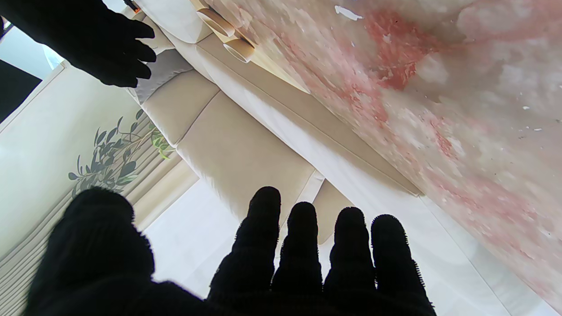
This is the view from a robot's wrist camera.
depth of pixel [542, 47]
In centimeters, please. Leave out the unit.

14

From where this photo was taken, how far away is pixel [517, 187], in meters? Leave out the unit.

0.25

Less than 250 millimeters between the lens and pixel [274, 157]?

No.

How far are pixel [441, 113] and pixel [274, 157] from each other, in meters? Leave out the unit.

0.40

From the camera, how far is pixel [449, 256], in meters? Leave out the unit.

0.45

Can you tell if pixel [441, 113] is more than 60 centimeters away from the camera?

No.

